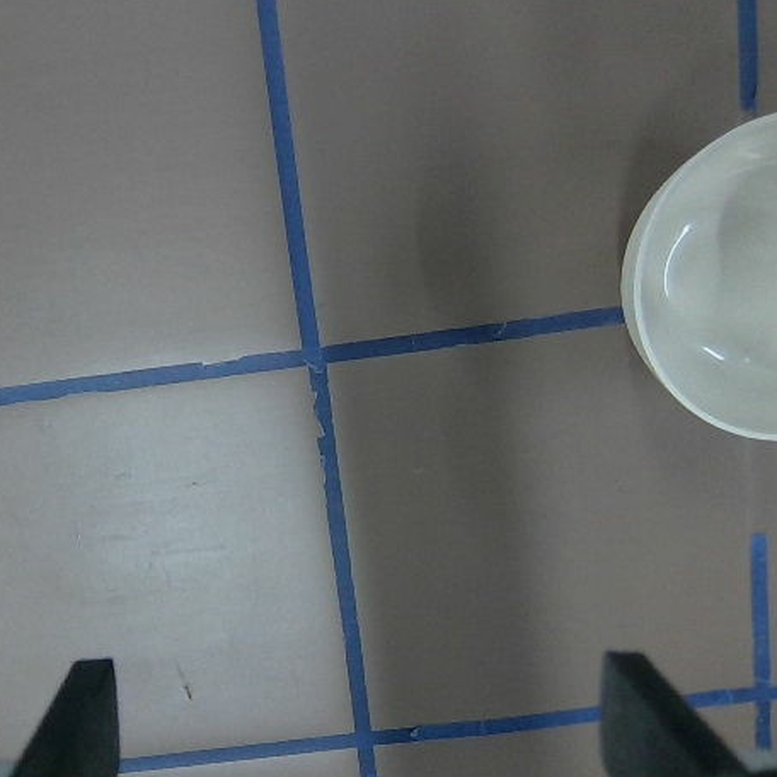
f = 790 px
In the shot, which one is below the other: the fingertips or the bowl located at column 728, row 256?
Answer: The fingertips appear below the bowl located at column 728, row 256 in the shot.
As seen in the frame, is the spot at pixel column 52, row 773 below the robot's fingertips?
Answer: Yes.
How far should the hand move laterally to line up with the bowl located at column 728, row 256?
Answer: Maybe 22.1 cm to the right.
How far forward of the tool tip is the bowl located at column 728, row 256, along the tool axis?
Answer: Roughly 28.1 cm.
